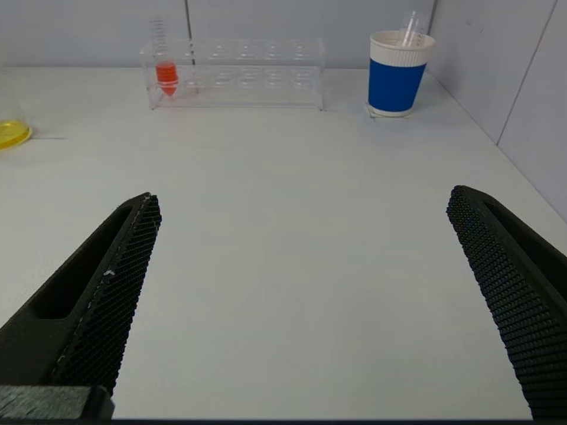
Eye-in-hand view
Prompt: Not the length, the width: how wide is the blue paper cup in cm? Just the number.
Response: 6.4

Prompt: How far is the blue paper cup from where the picture was taken in cm? Just the number.
Response: 45.2

